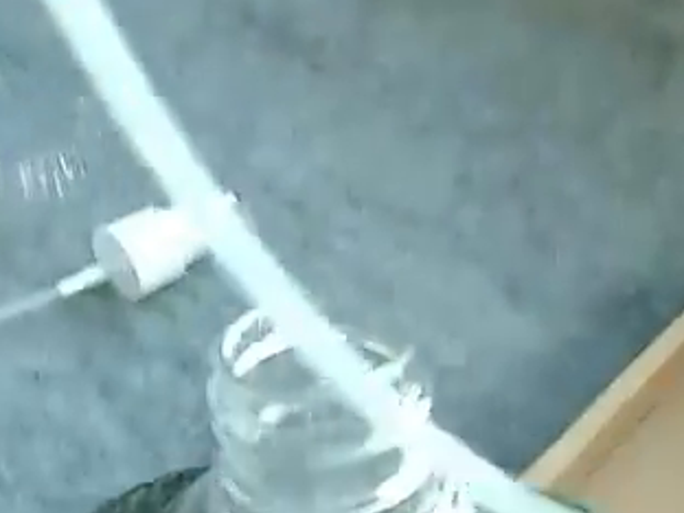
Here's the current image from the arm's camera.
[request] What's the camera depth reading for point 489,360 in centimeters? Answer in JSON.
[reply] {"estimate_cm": 28.5}
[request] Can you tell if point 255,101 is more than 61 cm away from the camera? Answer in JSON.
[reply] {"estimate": false}
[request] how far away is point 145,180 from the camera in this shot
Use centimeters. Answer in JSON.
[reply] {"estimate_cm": 31.6}
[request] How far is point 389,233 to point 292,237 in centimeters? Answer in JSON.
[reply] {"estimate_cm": 3.1}
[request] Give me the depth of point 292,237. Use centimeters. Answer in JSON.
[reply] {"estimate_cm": 30.7}
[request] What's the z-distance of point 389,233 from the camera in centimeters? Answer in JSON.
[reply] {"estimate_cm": 31.3}
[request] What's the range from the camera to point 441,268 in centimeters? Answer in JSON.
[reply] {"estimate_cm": 30.6}
